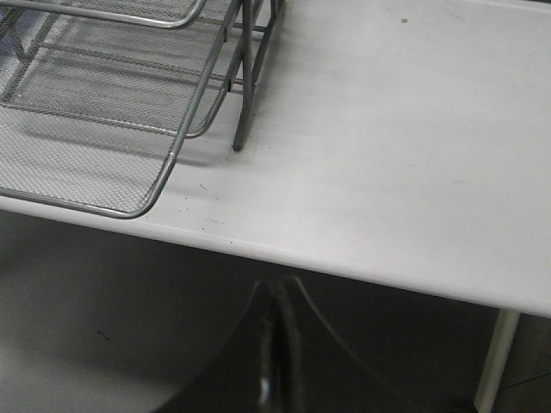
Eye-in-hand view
Is the spot at (216,265) nearer to the point the photo was taken from than the spot at (419,45)? Answer in JSON.
=> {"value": false}
Determine the distance from the spot at (216,265) to the spot at (321,188). (in centimetres) Answer in JSON.
=> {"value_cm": 72.3}
how far away is the spot at (321,188) from the camera in this shot
(in centimetres) Answer in JSON.
=> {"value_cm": 45.1}
What's the distance between the spot at (419,45) and the spot at (343,233), in centimetres? Answer in JSON.
=> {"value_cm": 31.1}
Which one is closer up, the spot at (201,218) or the spot at (381,372)? Answer in JSON.
=> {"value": "spot at (201,218)"}
how far is it the spot at (381,372) to the spot at (201,218)
(in centimetres) Answer in JSON.
=> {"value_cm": 76.9}
Which is farther out, the spot at (343,233) or the spot at (232,348)? Answer in JSON.
=> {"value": "spot at (343,233)"}
